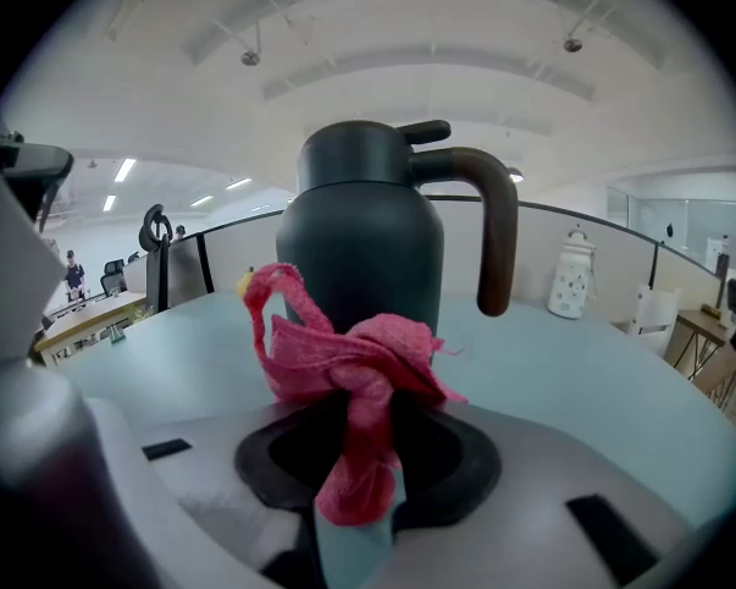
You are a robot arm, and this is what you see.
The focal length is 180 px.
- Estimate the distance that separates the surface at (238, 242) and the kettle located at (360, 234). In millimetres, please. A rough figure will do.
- 659 mm
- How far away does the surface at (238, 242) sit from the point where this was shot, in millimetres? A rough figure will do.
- 556 mm
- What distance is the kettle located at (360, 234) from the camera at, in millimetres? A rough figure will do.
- 92 mm
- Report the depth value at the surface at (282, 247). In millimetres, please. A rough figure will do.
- 113 mm
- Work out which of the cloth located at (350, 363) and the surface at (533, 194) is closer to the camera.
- the cloth located at (350, 363)
